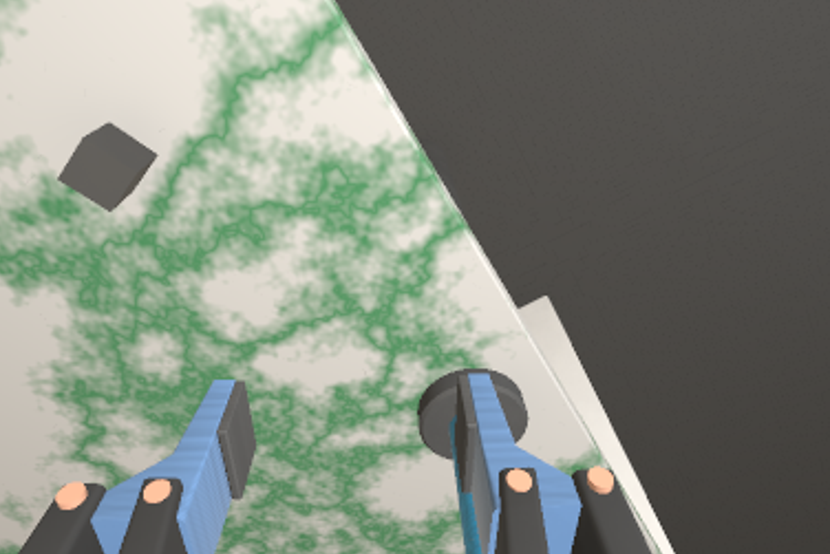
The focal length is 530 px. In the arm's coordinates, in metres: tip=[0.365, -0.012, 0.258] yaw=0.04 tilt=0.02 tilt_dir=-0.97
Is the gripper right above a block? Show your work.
Block: pixel (107, 166)
Where the gripper would land: (371, 137)
Offset right in the picture ≈ -0.149 m
Offset up in the picture ≈ -0.005 m
Picture right, in the arm's axes = (cos(yaw), sin(yaw)) = (cos(0.04), sin(0.04)) = (0.999, 0.040)
Picture up, in the arm's axes = (-sin(yaw), cos(yaw)) = (-0.040, 0.999)
Move = offset right × picture right + offset up × picture up = -0.149 × (0.999, 0.040) + (-0.005) × (-0.040, 0.999) = (-0.149, -0.011) m
Target = tip + move = (0.365, -0.012) + (-0.149, -0.011) = (0.216, -0.023) m
Length of the move = √((-0.149)² + (-0.011)²) = 0.149 m
Lined up (within 0.02 m)? 0.149 ≥ 0.02, so no
